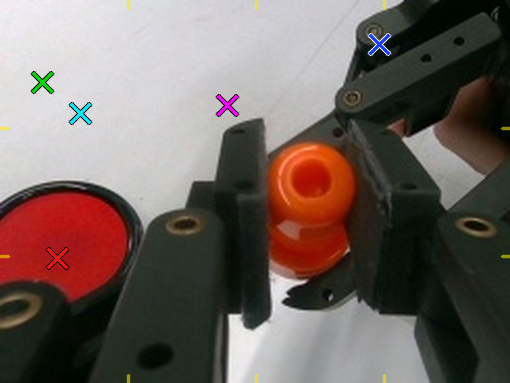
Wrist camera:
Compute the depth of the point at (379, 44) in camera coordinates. approx. 13.3 cm
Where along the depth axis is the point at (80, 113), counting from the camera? approx. 25.5 cm
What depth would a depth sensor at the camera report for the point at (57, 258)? approx. 18.6 cm
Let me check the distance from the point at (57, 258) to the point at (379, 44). approx. 14.7 cm
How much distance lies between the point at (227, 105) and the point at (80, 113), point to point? approx. 8.4 cm
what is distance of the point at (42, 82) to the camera approx. 26.6 cm
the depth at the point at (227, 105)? approx. 27.8 cm
